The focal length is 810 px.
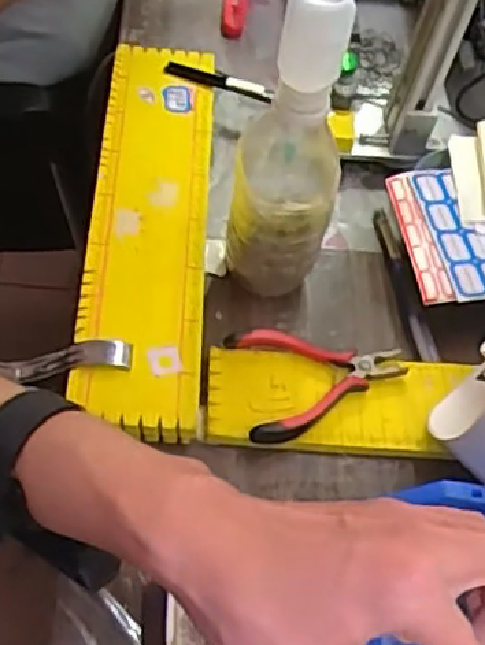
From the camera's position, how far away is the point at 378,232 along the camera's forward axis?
629 millimetres

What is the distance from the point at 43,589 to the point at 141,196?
2.385 feet

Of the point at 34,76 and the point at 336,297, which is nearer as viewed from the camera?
the point at 336,297

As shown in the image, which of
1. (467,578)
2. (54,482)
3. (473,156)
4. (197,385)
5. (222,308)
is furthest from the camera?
(473,156)

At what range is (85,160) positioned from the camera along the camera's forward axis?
78.8 cm

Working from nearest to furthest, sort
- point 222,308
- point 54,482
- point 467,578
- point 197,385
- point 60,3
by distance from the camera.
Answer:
point 467,578, point 54,482, point 197,385, point 222,308, point 60,3

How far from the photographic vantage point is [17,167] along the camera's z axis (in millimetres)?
808

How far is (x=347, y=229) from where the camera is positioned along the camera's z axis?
630mm

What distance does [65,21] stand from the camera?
2.425 ft

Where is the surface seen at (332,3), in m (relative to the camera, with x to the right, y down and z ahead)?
(0.044, -0.159, 0.414)

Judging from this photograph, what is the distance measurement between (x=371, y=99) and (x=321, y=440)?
1.048ft

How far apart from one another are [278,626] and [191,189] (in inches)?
15.33

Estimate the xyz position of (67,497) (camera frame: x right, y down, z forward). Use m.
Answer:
(-0.068, 0.068, 0.309)

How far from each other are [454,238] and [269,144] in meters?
0.15

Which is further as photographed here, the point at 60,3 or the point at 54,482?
the point at 60,3

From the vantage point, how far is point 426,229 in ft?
1.92

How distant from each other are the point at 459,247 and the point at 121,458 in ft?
1.17

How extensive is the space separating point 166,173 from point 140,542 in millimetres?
362

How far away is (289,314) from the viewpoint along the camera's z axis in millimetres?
576

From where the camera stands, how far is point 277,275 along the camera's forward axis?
556 millimetres

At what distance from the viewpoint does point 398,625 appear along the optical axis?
26.7 cm

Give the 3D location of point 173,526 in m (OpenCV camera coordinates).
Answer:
(-0.025, 0.075, 0.291)

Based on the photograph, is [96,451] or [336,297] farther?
[336,297]
